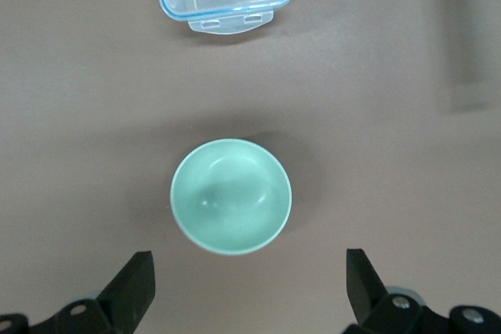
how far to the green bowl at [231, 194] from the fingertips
My estimate: 9.5 in.

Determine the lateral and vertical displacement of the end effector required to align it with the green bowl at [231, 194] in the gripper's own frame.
Shift 1.4 in to the left and 1.5 in down.

